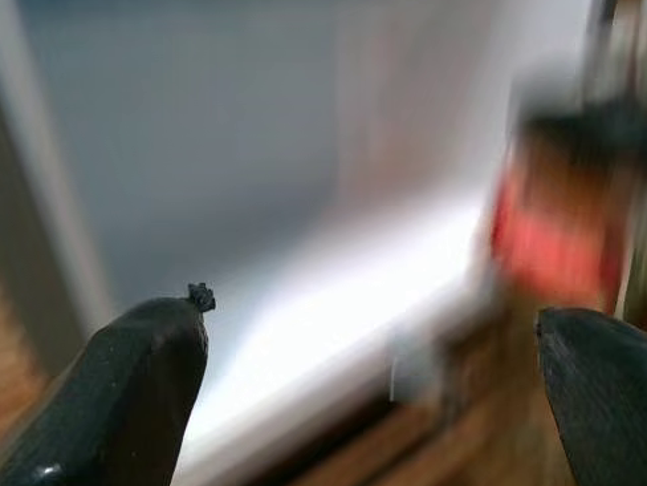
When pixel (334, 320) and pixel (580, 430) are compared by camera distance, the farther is pixel (334, 320).
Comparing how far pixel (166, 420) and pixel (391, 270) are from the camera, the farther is pixel (391, 270).
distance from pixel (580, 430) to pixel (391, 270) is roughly 0.360 m
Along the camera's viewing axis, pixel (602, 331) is 0.080 m out.
